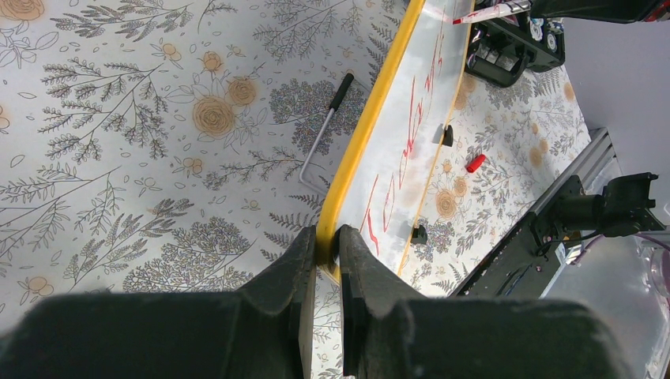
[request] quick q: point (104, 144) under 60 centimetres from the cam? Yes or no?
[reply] Yes.
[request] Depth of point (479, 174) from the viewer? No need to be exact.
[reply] Depth: 53 centimetres.
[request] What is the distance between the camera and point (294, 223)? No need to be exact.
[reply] Estimated at 36 centimetres.
